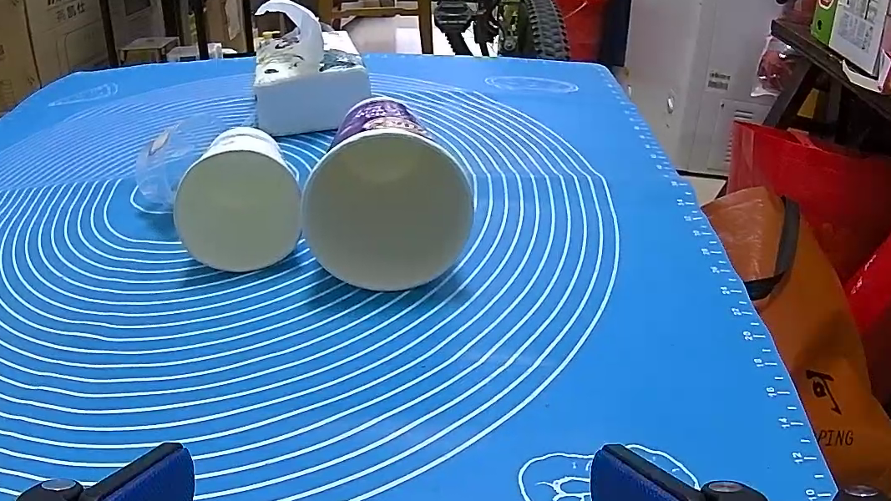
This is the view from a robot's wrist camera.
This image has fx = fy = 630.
### To put the tissue box at [294, 102] at the white paper cup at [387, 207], which way in the frame must it move? Answer with up or down.
down

### Considering the gripper fingers open to 180 millimeters, is the white paper cup too wide to fit between them?
no

### In which direction, left or right, would the tissue box at [294, 102] need to slide to be horizontally centred in this wrist-camera image?
right

### Measured from the camera, is the white paper cup closer or farther than the tissue box at [294, 102]?
closer

